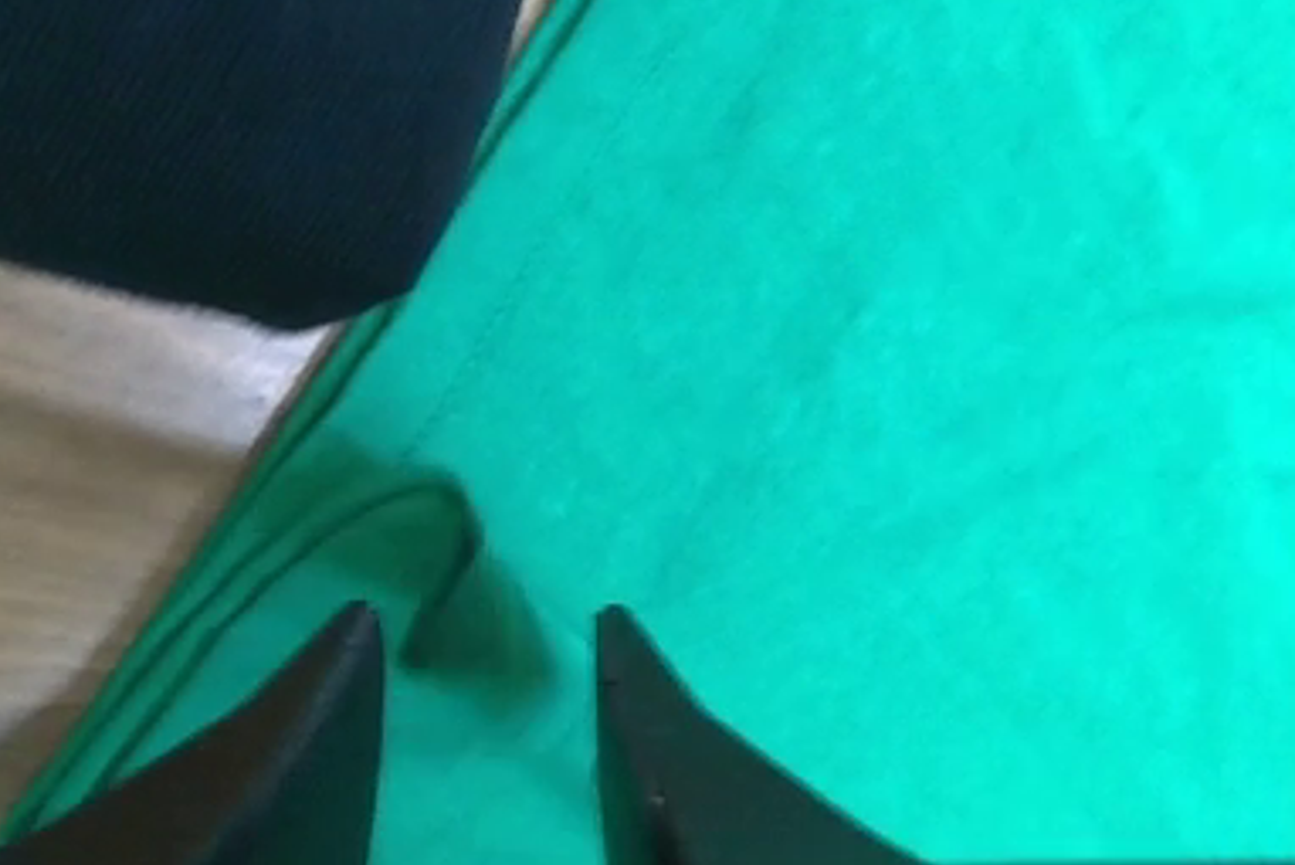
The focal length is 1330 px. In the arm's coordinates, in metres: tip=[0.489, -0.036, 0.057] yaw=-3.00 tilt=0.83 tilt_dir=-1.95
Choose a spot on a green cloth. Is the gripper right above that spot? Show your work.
Green cloth: pixel (1022, 283)
Going straight down, the gripper lands at: (365, 566)
Gap right in the image ≈ 0.119 m
Gap up in the image ≈ 0.035 m
Image right, in the arm's axes = (cos(yaw), sin(yaw)) = (cos(-3.00), sin(-3.00)) = (-0.990, -0.141)
Image up, in the arm's axes = (-sin(yaw), cos(yaw)) = (0.141, -0.990)
Move = gap right × image right + gap up × image up = 0.119 × (-0.990, -0.141) + 0.035 × (0.141, -0.990) = (-0.113, -0.051) m
New position = tip + move = (0.489, -0.036) + (-0.113, -0.051) = (0.376, -0.087) m
Distance to move = √((-0.113)² + (-0.051)²) = 0.124 m
Lined up (within 0.02 m)? 0.124 ≥ 0.02, so no
